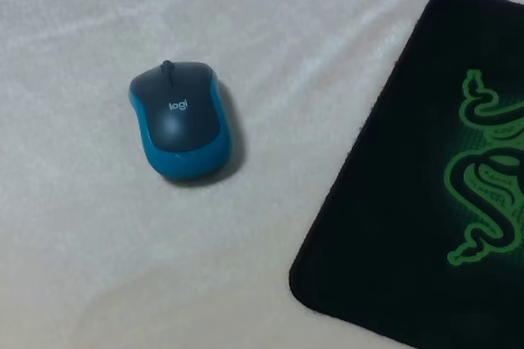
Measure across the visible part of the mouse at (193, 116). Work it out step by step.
Real size ≈ 5.1 cm
Edge pixels: (141, 130), (224, 108)
Size in the image = √((224 − 141)² + (130 − 108)²) = 86 px
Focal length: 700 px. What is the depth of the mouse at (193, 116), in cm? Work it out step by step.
Depth = focal length × real size ÷ size in the image = 700 × 5.1 ÷ 86 = 41.5 cm
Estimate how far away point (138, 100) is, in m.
0.428
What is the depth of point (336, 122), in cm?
44.9
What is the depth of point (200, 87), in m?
0.424
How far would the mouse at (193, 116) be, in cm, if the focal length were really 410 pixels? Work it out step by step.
Depth = focal length × real size ÷ size in the image = 410 × 5.1 ÷ 86 = 24.3 cm
